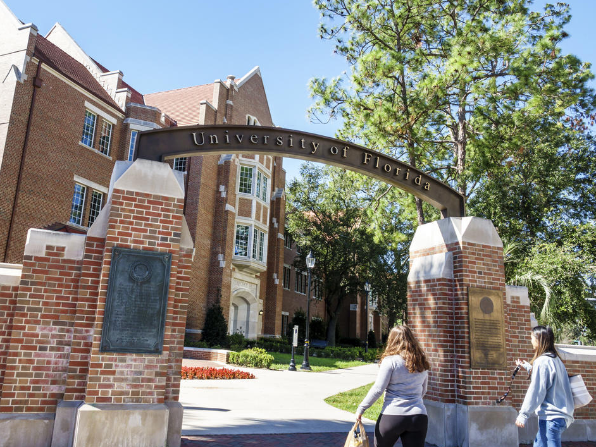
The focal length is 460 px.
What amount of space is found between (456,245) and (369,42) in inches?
360

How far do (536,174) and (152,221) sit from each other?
1371cm

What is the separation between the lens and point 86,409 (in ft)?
15.5

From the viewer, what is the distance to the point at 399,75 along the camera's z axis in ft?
43.8

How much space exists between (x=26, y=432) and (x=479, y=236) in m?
6.30

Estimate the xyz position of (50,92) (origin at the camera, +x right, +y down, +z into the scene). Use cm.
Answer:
(-1016, -538, 1877)

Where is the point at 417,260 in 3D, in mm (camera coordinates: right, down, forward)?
(1951, 608, 7437)

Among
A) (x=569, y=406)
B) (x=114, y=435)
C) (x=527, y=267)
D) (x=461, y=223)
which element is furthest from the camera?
(x=527, y=267)

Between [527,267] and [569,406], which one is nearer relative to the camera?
[569,406]

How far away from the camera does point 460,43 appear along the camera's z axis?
40.5 ft

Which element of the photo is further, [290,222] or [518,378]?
[290,222]

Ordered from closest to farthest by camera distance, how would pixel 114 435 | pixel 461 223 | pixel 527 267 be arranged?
pixel 114 435 → pixel 461 223 → pixel 527 267

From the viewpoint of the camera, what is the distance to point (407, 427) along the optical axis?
3.65m

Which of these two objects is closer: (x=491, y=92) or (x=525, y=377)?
(x=525, y=377)

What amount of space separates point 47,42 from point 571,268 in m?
23.7

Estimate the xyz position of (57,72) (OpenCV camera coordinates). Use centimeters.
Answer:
(-1002, -631, 1906)

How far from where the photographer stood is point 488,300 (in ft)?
22.1

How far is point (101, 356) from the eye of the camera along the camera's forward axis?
495cm

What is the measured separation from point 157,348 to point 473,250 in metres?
4.64

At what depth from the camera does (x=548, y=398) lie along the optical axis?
407 centimetres

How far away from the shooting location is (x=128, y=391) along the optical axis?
497 cm

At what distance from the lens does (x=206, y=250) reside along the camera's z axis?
26339 millimetres

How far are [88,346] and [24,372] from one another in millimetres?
674
